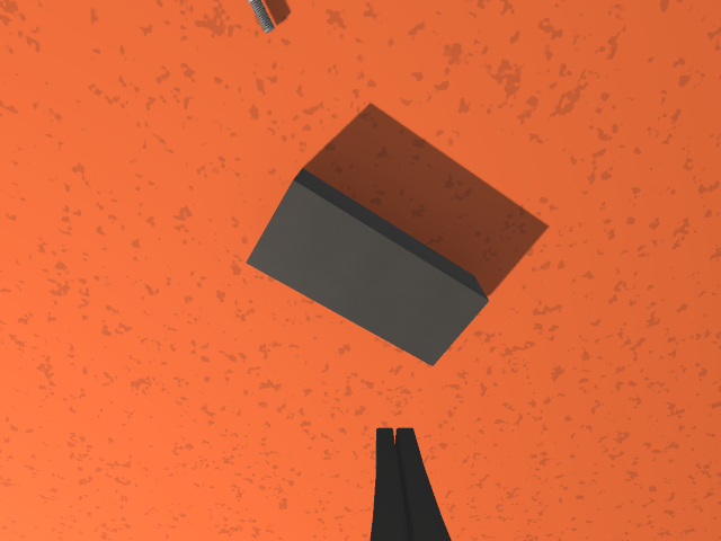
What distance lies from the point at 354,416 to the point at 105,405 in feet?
0.51

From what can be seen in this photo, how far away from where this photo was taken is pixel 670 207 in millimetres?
209

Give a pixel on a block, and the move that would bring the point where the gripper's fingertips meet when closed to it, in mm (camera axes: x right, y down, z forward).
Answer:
[366,269], offset (-6, -47, 79)

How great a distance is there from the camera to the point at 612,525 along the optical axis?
303 mm

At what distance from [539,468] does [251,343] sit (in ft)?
0.68

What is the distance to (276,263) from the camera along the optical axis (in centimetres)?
19.1

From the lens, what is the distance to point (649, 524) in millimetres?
303

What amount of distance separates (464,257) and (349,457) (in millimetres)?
156

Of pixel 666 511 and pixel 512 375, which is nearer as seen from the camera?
pixel 512 375

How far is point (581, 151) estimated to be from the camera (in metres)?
0.20

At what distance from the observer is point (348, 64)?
184 mm

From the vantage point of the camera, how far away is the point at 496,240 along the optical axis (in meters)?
0.22

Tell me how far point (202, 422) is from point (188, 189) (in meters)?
0.15

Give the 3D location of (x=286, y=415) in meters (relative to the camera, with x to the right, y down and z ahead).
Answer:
(-0.047, 0.091, 0.264)

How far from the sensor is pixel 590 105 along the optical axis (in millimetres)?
190

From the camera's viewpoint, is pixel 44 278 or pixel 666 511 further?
pixel 666 511

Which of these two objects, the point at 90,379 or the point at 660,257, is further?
the point at 90,379

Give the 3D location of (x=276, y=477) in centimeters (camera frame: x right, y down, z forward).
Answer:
(-5.7, 14.1, 28.6)
